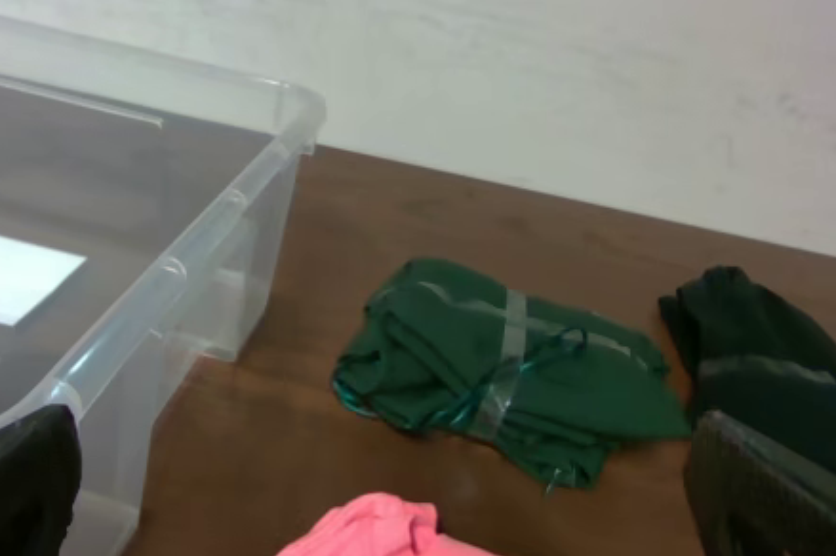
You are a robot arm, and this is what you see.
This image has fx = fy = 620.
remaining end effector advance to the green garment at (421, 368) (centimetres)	19
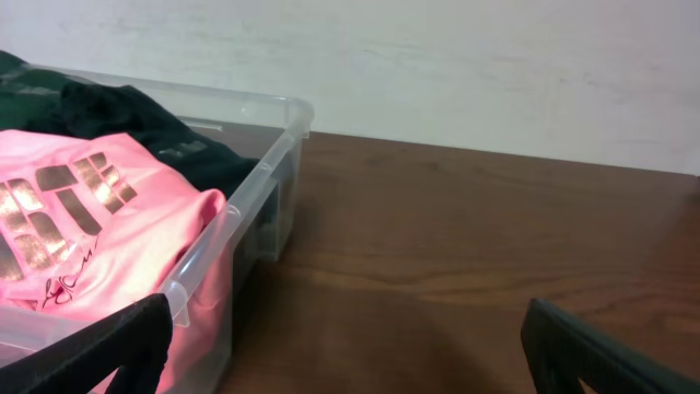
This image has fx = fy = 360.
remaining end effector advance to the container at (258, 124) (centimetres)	28
